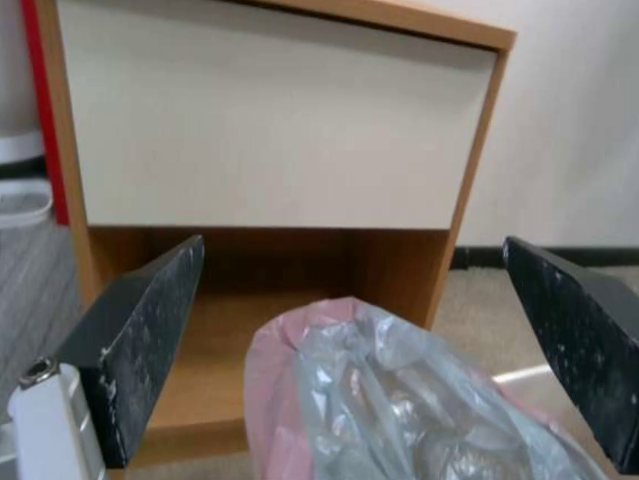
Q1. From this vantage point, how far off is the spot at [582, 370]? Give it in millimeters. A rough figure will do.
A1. 87 mm.

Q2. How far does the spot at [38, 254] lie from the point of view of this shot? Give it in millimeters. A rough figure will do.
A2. 713 mm.

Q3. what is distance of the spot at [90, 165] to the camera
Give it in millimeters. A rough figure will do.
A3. 288 mm.

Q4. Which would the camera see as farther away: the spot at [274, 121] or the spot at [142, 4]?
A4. The spot at [274, 121].

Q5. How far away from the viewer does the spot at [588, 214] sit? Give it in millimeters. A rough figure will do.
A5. 986 mm.

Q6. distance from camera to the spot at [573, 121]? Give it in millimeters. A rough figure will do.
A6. 845 mm.

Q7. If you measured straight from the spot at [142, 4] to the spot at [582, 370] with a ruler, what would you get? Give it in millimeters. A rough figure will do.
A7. 285 mm.

